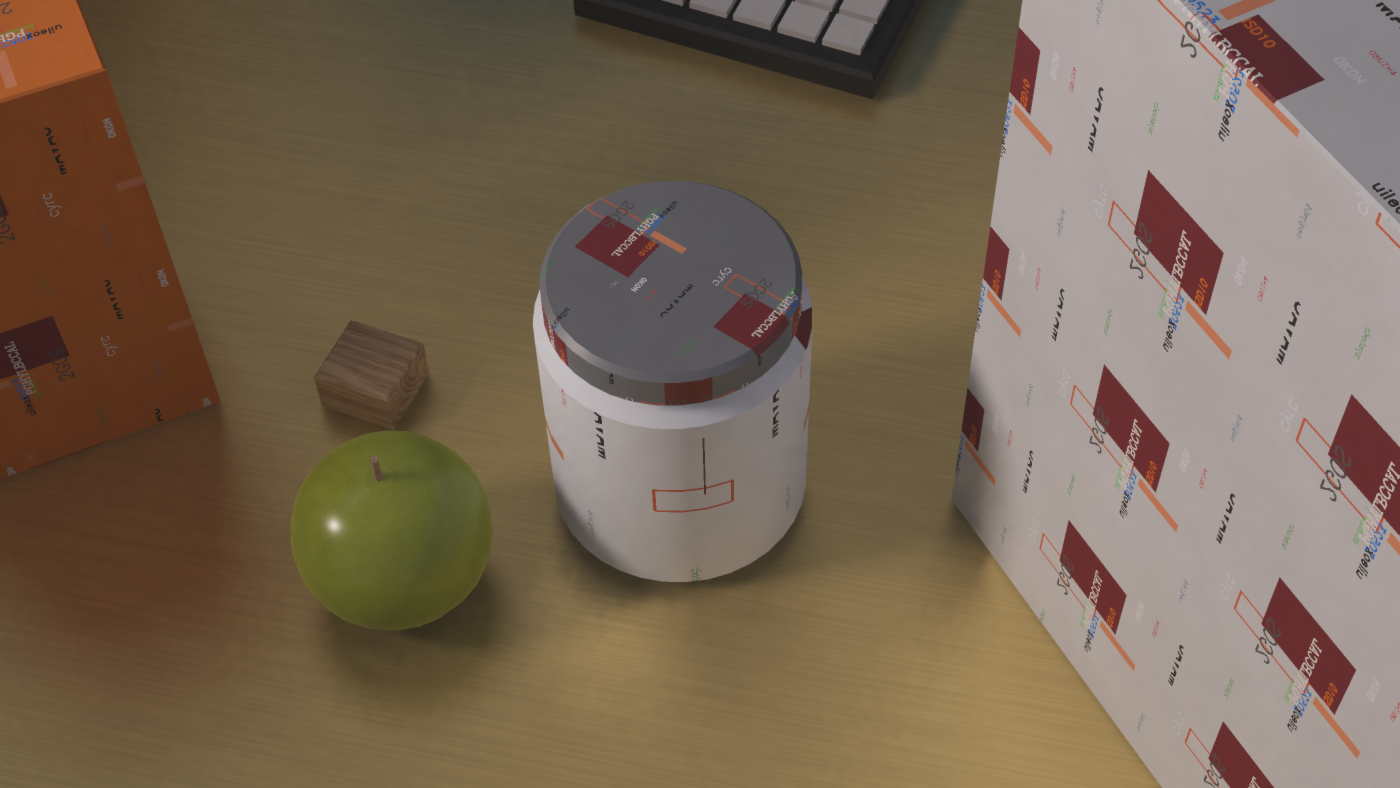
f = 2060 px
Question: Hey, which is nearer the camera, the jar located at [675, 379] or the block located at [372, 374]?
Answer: the jar

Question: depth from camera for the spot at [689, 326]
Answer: ~605 mm

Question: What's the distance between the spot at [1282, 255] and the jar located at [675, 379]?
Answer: ~195 mm

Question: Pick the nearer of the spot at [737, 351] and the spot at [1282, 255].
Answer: the spot at [1282, 255]

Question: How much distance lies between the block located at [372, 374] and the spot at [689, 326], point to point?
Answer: ~157 mm

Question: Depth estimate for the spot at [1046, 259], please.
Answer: ~564 mm

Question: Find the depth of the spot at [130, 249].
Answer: ~658 mm

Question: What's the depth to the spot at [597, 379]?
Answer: ~604 mm

